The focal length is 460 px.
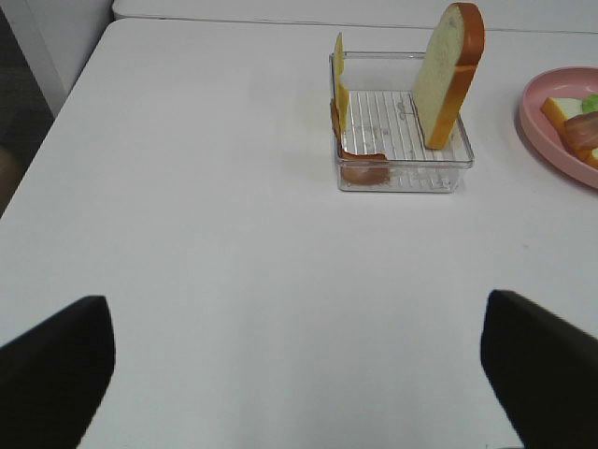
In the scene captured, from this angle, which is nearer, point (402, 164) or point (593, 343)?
point (593, 343)

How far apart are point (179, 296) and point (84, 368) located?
0.30 meters

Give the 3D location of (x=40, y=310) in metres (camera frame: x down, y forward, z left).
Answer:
(0.088, 0.385, 0.212)

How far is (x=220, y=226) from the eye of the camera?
44.7cm

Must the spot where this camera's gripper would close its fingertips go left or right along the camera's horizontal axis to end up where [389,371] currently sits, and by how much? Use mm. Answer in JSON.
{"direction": "right", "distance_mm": 71}

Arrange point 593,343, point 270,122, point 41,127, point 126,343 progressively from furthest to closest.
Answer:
point 41,127, point 270,122, point 126,343, point 593,343

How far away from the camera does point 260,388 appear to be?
0.35m

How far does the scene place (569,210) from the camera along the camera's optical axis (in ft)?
1.55

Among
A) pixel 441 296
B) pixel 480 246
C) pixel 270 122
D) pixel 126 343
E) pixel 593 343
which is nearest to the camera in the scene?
pixel 593 343

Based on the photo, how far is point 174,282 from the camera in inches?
15.95

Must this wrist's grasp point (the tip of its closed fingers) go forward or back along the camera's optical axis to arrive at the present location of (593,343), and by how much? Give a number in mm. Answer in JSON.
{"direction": "back", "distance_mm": 30}

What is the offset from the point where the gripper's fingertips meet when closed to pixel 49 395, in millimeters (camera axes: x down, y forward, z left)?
(6, -29, 49)

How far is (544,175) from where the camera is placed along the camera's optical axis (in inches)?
19.86

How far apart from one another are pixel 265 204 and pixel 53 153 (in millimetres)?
241

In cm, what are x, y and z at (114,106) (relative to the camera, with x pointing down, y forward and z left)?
(-11.8, 56.1, 22.1)

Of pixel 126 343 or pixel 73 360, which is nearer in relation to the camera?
pixel 73 360

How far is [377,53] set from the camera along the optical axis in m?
0.56

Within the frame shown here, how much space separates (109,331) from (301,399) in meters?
0.26

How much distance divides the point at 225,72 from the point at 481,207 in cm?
36.3

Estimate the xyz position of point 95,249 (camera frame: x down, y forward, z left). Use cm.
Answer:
(4.2, 42.5, 18.5)

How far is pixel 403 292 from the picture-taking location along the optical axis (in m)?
0.41

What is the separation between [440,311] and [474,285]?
0.145ft

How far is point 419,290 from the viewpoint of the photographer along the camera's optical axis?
407 millimetres

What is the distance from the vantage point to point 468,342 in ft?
1.24

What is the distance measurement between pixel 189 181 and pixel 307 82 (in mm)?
221

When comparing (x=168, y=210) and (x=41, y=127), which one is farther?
(x=41, y=127)

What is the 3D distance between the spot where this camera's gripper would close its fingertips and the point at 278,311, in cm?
27.6
